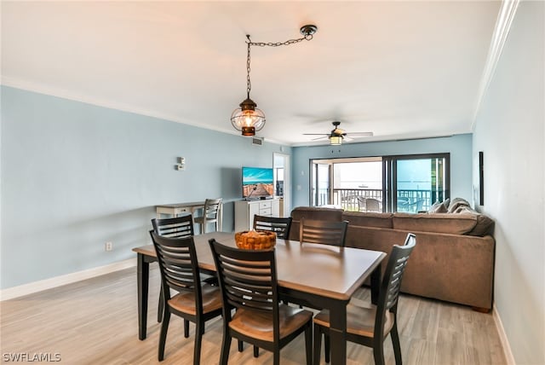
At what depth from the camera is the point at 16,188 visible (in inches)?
127

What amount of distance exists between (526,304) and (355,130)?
5015 mm

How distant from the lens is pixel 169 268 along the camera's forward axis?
1973mm

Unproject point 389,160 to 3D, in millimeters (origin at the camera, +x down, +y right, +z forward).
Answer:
(-562, 3028, 7348)

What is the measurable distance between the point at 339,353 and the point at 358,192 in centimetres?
895

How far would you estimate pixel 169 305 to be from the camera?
2.05 meters

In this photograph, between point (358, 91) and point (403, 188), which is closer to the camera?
point (358, 91)

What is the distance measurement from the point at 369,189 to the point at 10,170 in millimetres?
9180

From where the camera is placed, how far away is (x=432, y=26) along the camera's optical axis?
82.4 inches

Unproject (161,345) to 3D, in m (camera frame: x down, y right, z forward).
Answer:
(1.18, -0.80, 2.05)

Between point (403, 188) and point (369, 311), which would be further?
point (403, 188)

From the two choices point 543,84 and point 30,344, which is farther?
point 30,344

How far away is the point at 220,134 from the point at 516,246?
204 inches

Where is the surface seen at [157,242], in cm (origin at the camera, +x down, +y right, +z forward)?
(41, -78, 194)

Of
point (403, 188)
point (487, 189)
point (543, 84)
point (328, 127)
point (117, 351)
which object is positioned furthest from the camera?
point (403, 188)

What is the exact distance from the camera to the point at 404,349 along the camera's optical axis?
2188 millimetres

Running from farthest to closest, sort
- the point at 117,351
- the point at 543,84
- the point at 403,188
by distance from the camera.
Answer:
the point at 403,188 > the point at 117,351 > the point at 543,84

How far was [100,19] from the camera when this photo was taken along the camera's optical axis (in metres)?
2.02

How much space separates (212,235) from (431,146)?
19.9ft

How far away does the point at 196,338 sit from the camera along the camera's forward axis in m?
1.86

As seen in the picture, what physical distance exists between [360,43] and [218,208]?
3654 millimetres

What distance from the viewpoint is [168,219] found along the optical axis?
8.92 feet

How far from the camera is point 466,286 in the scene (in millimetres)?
2842
